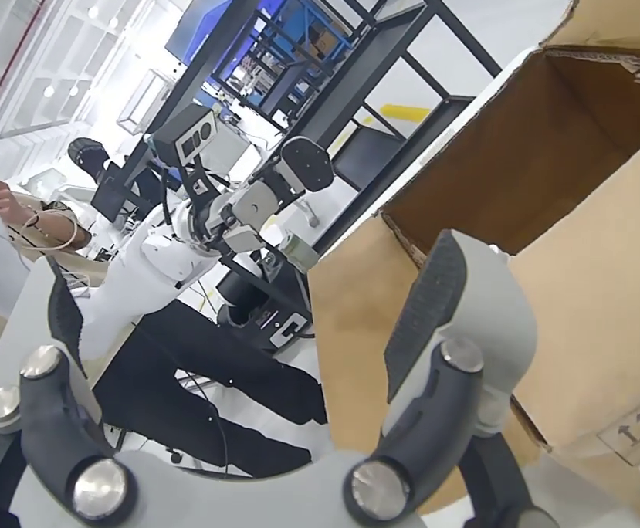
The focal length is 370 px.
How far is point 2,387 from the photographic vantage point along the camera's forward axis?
0.239 ft

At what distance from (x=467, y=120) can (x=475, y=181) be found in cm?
7.3

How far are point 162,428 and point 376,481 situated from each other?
1030 mm

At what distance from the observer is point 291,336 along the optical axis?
5.810ft

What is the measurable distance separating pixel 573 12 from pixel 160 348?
99.6 cm

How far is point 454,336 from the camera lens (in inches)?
3.29

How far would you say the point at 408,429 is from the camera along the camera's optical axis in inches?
2.82

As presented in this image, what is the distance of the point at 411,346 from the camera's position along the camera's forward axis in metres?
0.092

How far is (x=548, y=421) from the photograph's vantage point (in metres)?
0.215

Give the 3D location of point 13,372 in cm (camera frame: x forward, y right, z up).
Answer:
(7.5, -6.6, -2.5)

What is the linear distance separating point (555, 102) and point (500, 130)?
0.062m

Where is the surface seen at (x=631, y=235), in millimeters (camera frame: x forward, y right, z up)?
(231, 177, 16)

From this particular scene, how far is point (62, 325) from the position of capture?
0.087 metres

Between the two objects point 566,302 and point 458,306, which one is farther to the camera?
point 566,302

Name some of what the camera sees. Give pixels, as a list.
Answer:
- box (413, 306)

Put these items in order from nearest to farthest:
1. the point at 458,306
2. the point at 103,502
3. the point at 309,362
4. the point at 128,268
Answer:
the point at 103,502, the point at 458,306, the point at 128,268, the point at 309,362

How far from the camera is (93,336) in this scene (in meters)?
0.589

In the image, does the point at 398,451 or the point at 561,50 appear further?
the point at 561,50
